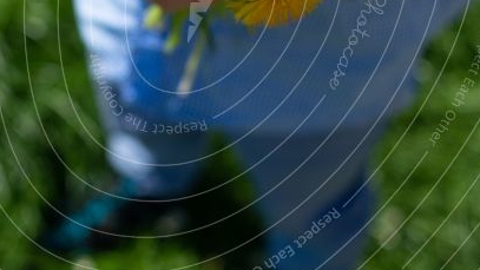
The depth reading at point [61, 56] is 107 cm.
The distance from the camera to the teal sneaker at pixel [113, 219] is 104 cm.
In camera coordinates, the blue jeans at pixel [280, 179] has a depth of 92 cm.
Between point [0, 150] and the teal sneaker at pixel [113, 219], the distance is 10 cm.
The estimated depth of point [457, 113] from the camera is 112 cm.
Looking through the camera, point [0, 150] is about 103 cm away.
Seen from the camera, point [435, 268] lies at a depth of 104 cm.
